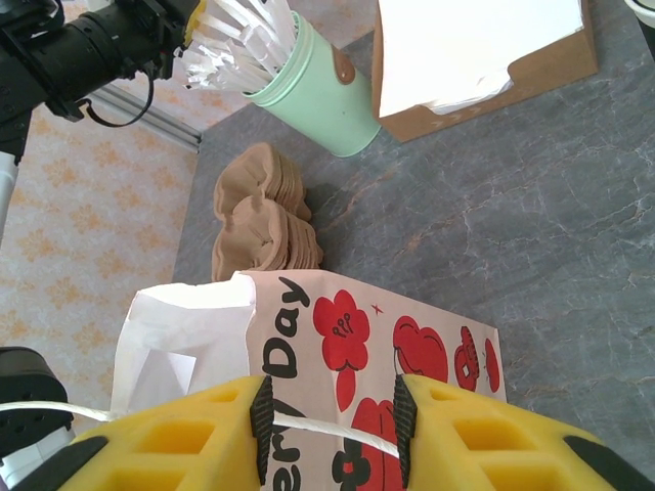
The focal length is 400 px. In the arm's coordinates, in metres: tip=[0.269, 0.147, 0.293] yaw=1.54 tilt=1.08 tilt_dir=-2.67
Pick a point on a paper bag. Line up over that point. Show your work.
Paper bag: at (357, 338)
Going straight down, the gripper lands at: (600, 412)
Offset right in the image ~ -0.059 m
Offset up in the image ~ 0.032 m
Image right, in the arm's axes = (cos(yaw), sin(yaw)) = (cos(1.54), sin(1.54)) = (0.031, 1.000)
Image up, in the arm's axes = (-sin(yaw), cos(yaw)) = (-1.000, 0.031)
Move = offset right * image right + offset up * image up = -0.059 * (0.031, 1.000) + 0.032 * (-1.000, 0.031) = (-0.034, -0.058) m
Target = tip + move = (0.269, 0.147) + (-0.034, -0.058) = (0.235, 0.089) m
Distance to move = sqrt((-0.034)**2 + (-0.058)**2) = 0.067 m
Lined up already (within 0.02 m)? 0.067 >= 0.02, so no
